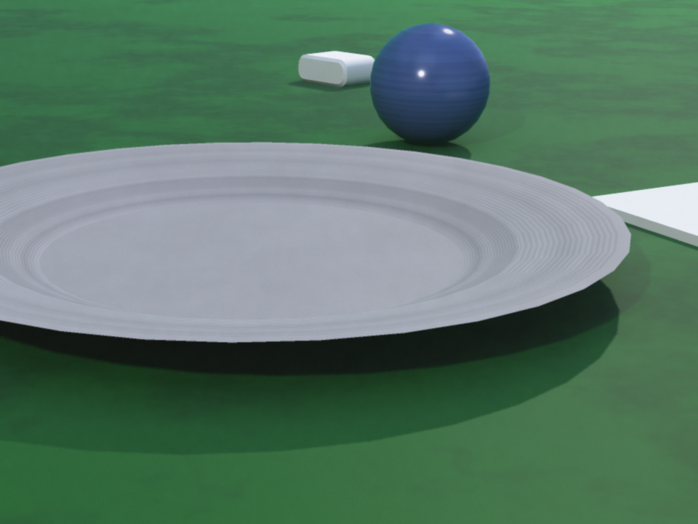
How far back from the lens is the ball at (x=430, y=84)? I need it in mm. Leave out the unit. -> 517
Give me the depth of the plug at (x=336, y=68). I need it in mm. Leave out the unit. -> 694
What's the camera's distance to the plate at (x=288, y=241)? I need it in mm. Leave out the unit. -> 381
Which one is more in the foreground, the surface at (x=691, y=78) or the surface at (x=209, y=283)? -> surface at (x=209, y=283)
Given the surface at (x=313, y=228) and the surface at (x=358, y=140), return the one closer to the camera. -> surface at (x=313, y=228)
Depth-wise, which is further back, the surface at (x=73, y=299) or the surface at (x=65, y=159)? -> surface at (x=65, y=159)
